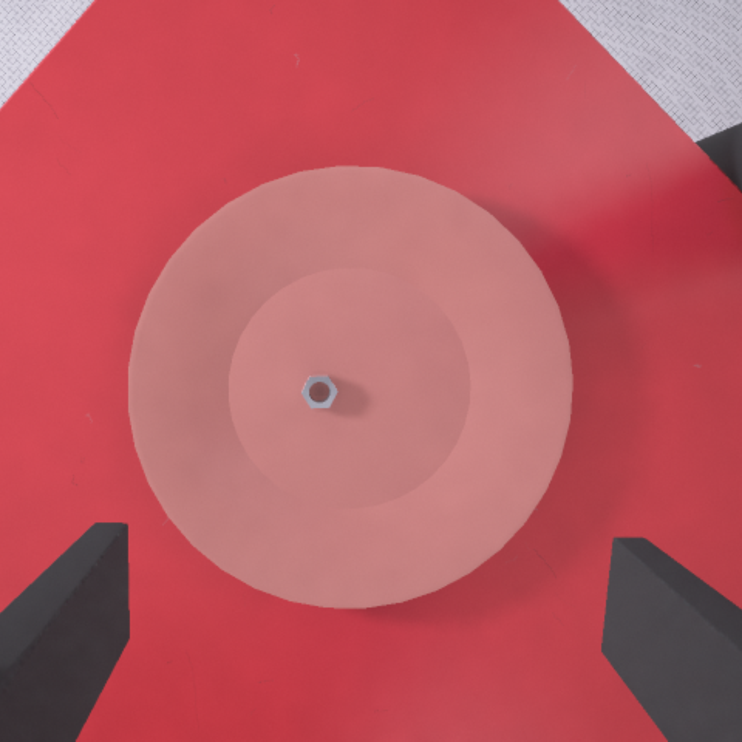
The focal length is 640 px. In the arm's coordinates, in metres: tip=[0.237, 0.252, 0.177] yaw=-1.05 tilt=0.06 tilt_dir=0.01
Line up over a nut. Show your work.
Nut: at (323, 402)
Where the gripper would land: (323, 404)
Gap right in the picture ~ 0.000 m
Gap up in the picture ~ 0.000 m
Picture right, in the arm's axes = (cos(yaw), sin(yaw)) = (cos(-1.05), sin(-1.05)) = (0.498, -0.867)
Picture up, in the arm's axes = (-sin(yaw), cos(yaw)) = (0.867, 0.498)
Move = gap right * picture right + gap up * picture up = 0.000 * (0.498, -0.867) + 0.000 * (0.867, 0.498) = (0.000, 0.000) m
Goal = tip + move = (0.237, 0.252) + (0.000, 0.000) = (0.237, 0.252) m
Distance to move = sqrt(0.000**2 + 0.000**2) = 0.000 m
Already lined up (within 0.02 m)? 0.000 < 0.02, so yes
